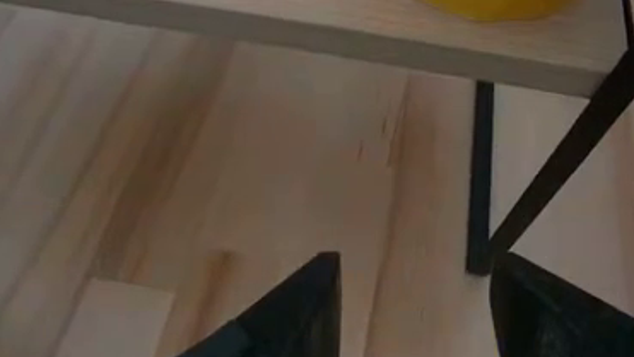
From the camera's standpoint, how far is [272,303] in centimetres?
8.3

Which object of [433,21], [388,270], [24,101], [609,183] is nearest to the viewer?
[433,21]

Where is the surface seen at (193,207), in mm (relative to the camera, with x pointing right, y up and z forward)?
(-63, -15, 298)

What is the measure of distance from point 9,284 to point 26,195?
4.9cm

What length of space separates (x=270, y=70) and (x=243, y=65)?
0.68 inches

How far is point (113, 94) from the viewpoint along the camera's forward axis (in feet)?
1.11

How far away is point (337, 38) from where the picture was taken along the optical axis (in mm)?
160

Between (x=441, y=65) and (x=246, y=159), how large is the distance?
173mm

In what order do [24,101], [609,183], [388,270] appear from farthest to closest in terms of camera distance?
[24,101], [609,183], [388,270]

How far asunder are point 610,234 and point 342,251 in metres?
0.15

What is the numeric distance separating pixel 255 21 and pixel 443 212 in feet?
0.56

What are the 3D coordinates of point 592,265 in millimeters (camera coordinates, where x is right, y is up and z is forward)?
(144, -46, 274)

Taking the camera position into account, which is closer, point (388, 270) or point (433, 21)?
point (433, 21)

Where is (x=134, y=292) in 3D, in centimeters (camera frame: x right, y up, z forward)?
(-8.6, -5.5, 27.3)

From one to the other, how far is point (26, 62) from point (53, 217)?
0.12 m

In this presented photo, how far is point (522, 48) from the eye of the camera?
15.2cm

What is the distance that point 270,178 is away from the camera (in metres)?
0.31

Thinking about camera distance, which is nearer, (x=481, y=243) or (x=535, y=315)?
(x=535, y=315)

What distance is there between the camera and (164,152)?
31.6cm

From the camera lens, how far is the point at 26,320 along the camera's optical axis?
26.6 cm

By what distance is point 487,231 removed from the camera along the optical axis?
28.6 centimetres

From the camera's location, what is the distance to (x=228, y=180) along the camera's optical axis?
307mm
